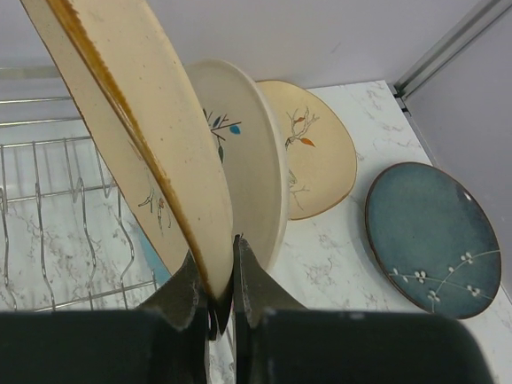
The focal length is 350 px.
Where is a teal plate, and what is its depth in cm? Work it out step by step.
Position in the image: (434, 244)
Edges: (373, 180), (492, 300)
Apparent size = sqrt((492 - 373)^2 + (300 - 180)^2) = 169 px
True size: about 21.2 cm
Depth = focal length * true size / apparent size = 350 * 21.2 / 169 = 43.9 cm
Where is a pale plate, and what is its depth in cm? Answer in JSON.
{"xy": [320, 147], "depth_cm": 47.7}
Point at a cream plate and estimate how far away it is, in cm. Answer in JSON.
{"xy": [243, 124], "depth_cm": 23.3}
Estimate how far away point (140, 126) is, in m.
0.07
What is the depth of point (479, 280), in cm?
45.5
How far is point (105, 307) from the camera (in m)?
0.34
